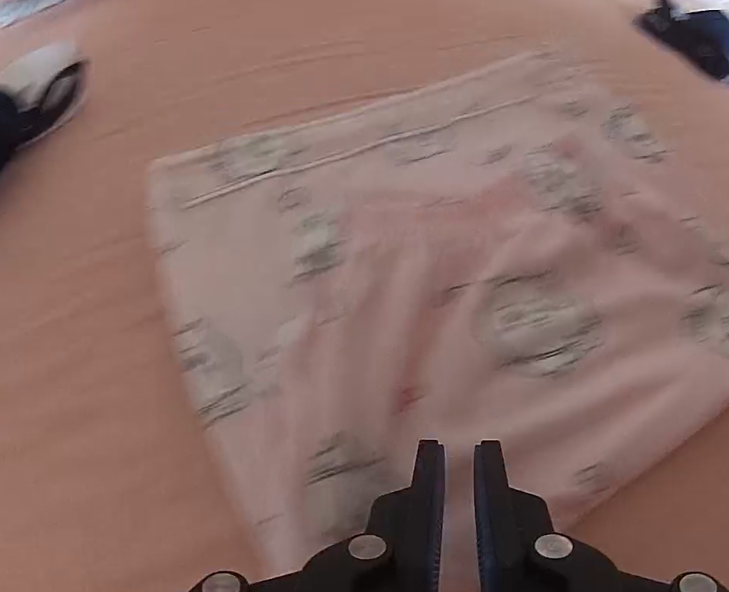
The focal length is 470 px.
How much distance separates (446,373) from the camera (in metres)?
0.145

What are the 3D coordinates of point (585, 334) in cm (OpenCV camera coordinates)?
(7.6, 1.3, 15.2)

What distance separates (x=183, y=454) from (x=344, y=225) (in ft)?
0.340

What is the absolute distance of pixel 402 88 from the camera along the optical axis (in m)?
0.263

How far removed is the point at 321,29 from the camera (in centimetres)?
32.1

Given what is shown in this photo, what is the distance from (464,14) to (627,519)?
37.1cm

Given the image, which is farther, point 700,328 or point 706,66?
point 706,66

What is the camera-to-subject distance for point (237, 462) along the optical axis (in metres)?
0.137

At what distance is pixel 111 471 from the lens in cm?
14.6

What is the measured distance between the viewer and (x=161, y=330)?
177mm

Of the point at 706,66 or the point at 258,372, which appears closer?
the point at 258,372

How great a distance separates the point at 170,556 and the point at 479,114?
0.248m

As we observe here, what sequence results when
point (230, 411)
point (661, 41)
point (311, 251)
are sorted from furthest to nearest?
1. point (661, 41)
2. point (311, 251)
3. point (230, 411)

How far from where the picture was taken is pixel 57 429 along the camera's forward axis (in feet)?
0.510

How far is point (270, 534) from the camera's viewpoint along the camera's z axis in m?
0.123

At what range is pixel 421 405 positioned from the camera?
0.461ft

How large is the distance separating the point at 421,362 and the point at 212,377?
0.230 feet

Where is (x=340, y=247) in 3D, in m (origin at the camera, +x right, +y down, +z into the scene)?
(-0.009, -0.018, 0.177)

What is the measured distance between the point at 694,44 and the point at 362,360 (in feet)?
1.359

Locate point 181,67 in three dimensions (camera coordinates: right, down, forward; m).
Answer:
(-0.141, -0.166, 0.305)

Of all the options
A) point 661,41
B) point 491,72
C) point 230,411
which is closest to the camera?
point 230,411

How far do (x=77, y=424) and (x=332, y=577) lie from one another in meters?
0.140

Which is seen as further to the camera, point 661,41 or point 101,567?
point 661,41
